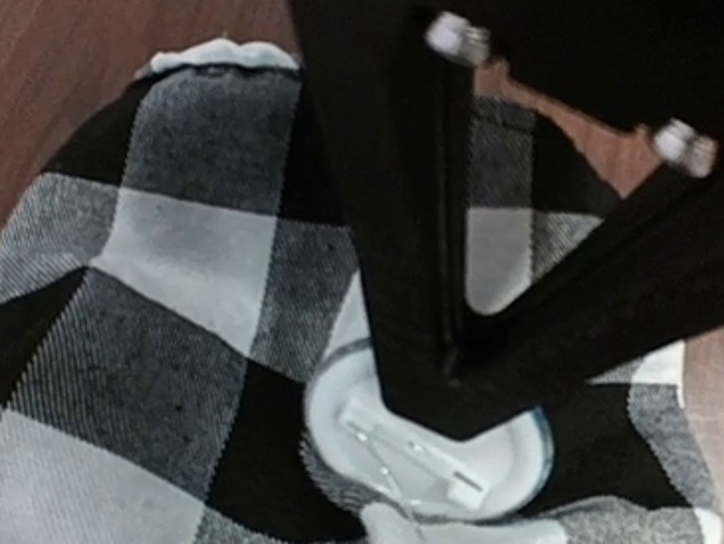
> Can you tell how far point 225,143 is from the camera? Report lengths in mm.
155 millimetres
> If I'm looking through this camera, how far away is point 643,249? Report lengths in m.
0.067 metres
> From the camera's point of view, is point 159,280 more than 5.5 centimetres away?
Yes
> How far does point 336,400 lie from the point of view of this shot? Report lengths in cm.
10.9 centimetres
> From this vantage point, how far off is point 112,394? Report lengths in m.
0.115 metres
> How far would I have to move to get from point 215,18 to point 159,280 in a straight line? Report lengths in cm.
13.0 centimetres
